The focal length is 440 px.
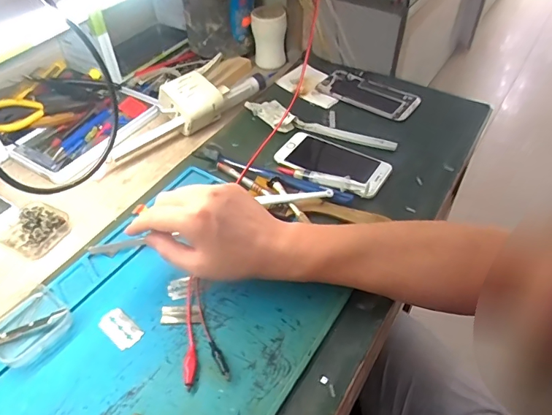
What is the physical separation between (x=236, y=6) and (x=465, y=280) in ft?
1.649

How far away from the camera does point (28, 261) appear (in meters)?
0.454

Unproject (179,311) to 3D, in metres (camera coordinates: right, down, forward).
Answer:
(-0.089, 0.096, 0.406)

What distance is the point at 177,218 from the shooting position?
0.361 m

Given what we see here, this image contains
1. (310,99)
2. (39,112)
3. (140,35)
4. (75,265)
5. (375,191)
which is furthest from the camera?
(140,35)

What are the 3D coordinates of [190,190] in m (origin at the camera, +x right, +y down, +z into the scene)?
(-0.075, -0.015, 0.389)

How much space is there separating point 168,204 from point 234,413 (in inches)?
6.95

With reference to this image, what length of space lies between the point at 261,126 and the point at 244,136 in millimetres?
28

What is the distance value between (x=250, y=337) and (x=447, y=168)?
1.031 feet

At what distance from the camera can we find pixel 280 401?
1.141ft

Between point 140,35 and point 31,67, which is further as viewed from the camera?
point 140,35

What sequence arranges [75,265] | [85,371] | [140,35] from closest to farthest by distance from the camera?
1. [85,371]
2. [75,265]
3. [140,35]

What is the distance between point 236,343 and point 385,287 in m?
0.139

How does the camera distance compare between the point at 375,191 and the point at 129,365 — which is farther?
the point at 375,191

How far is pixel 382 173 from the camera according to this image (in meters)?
0.515

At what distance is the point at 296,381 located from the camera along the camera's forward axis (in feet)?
1.177

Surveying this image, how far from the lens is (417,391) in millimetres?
596

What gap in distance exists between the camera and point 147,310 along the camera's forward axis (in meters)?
0.407

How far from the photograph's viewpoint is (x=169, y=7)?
0.764 meters

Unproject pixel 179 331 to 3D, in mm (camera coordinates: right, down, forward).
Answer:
(-86, 110, 392)

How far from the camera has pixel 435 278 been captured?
379 mm

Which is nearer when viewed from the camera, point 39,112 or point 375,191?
point 375,191

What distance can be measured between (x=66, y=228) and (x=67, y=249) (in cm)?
2.7
